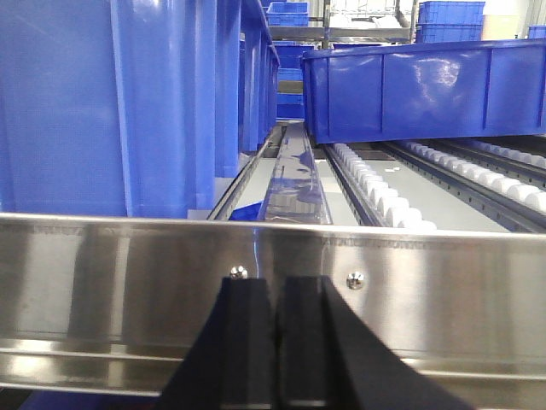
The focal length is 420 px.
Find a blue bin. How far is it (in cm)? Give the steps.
Pixel: (471, 89)
Opposite edges: (424, 44), (428, 137)
Size in the image = √((428 - 424)² + (137 - 44)²) = 93 px
Physical size ≈ 16.8 cm
Depth = focal length × physical size / size in the image = 420 × 16.8 / 93 = 75.9 cm
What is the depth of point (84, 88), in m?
0.199
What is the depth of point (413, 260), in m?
0.204
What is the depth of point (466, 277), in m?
0.203
